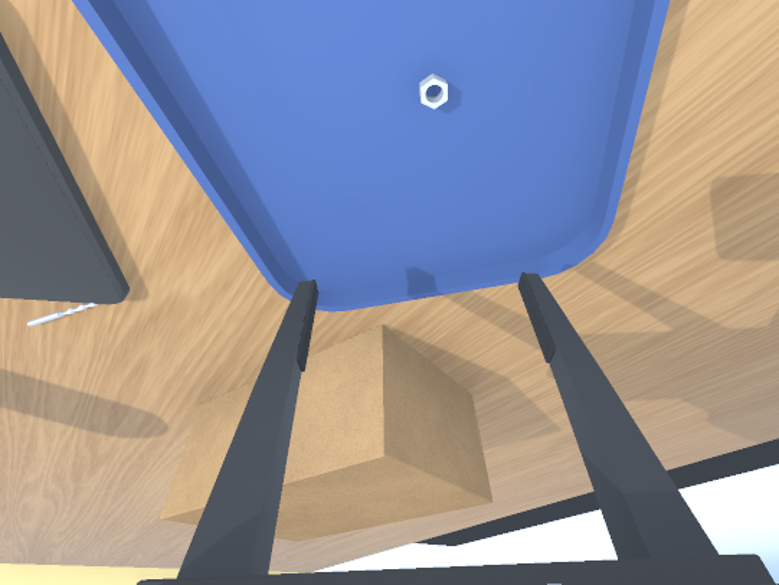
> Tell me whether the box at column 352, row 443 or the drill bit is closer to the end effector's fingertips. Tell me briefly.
The box is closer.
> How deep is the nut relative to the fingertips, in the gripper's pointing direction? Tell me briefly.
1.3 inches along the approach axis.
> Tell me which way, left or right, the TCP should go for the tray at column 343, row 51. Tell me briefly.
Easy: left.
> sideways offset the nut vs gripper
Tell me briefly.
My estimate is 0.3 inches right.
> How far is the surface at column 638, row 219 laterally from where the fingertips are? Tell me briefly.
That's 4.6 inches right.
